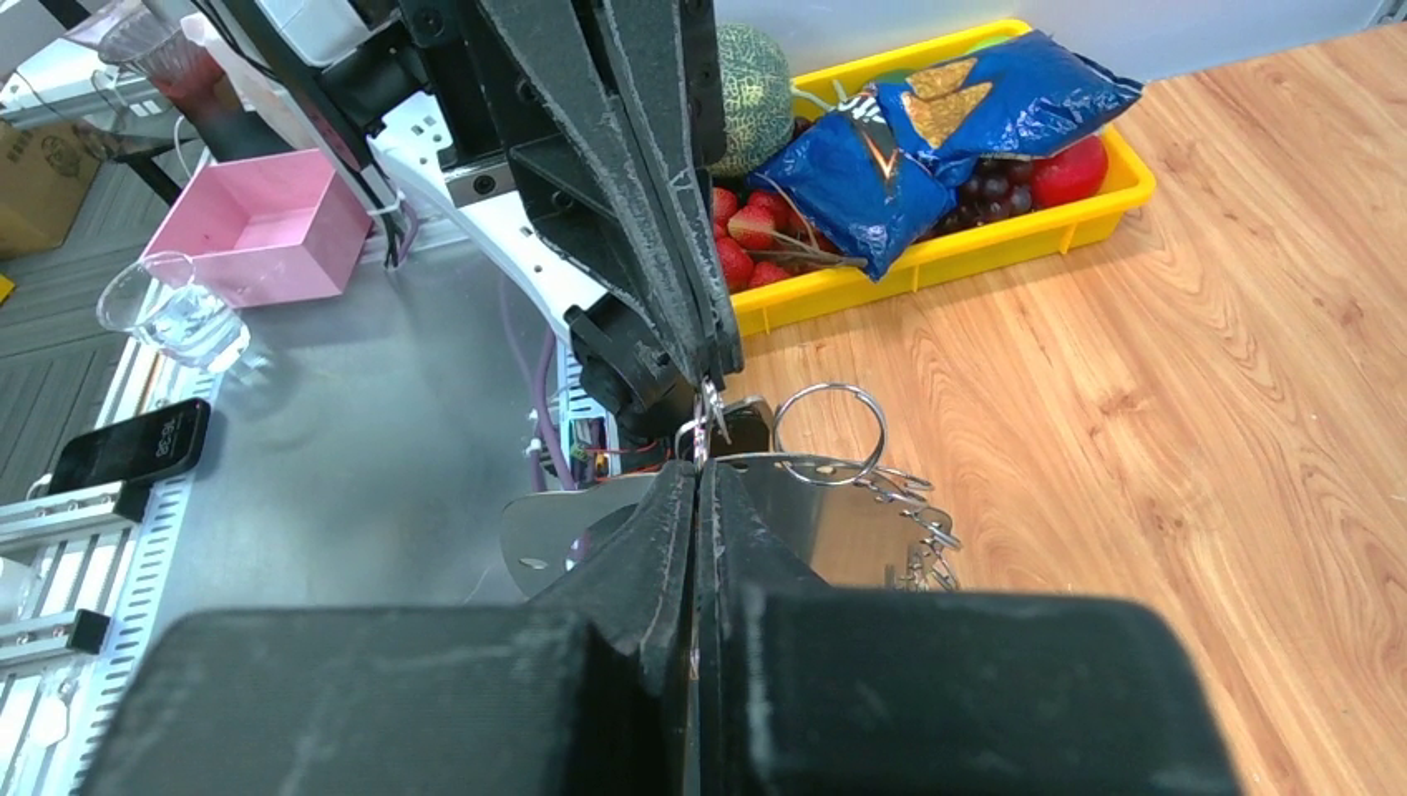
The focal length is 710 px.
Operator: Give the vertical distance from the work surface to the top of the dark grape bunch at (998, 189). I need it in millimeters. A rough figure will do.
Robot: 80
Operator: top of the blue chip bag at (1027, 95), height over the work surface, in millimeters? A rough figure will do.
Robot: 139
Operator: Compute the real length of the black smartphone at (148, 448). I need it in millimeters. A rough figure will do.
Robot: 151
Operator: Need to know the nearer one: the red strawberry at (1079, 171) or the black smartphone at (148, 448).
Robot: red strawberry
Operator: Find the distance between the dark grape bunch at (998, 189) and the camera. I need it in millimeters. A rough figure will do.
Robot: 535
